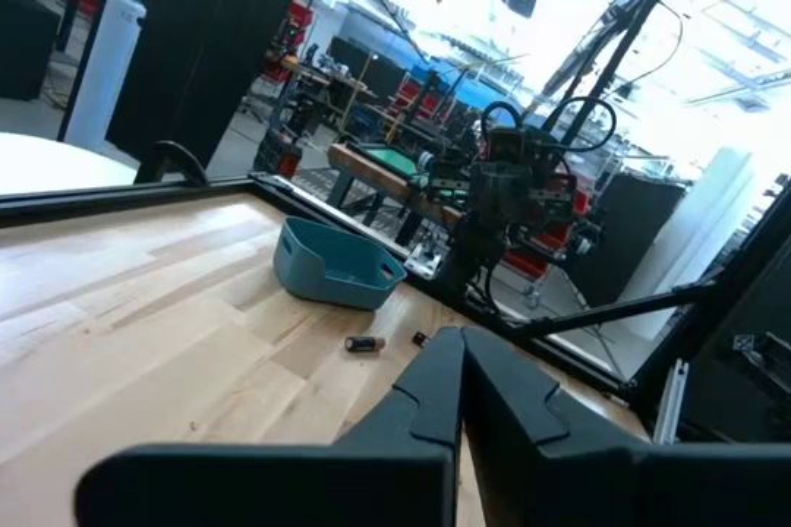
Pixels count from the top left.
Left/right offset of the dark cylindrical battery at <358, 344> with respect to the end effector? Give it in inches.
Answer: left by 3.1 inches
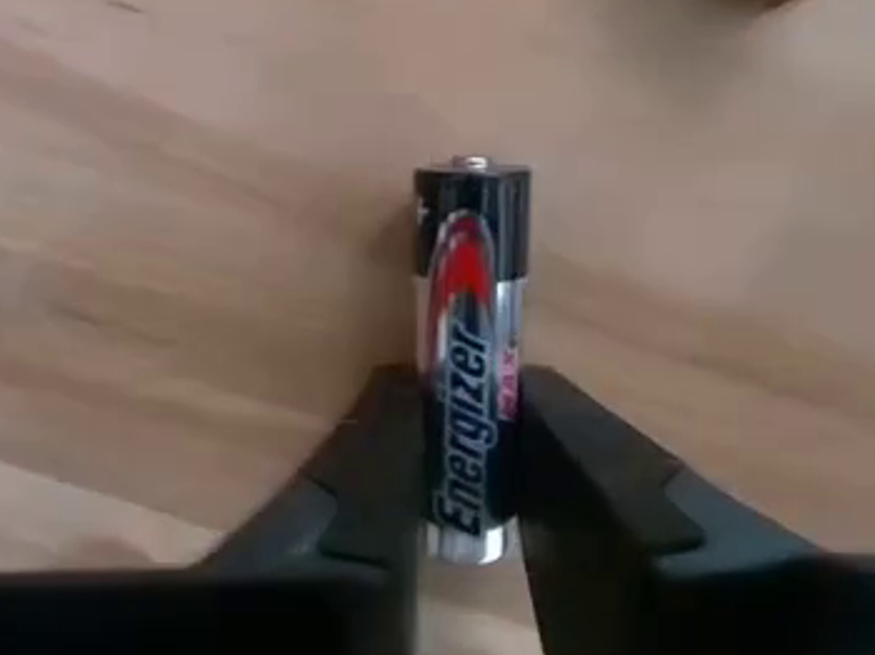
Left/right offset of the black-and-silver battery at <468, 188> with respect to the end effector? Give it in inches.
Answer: left by 0.1 inches
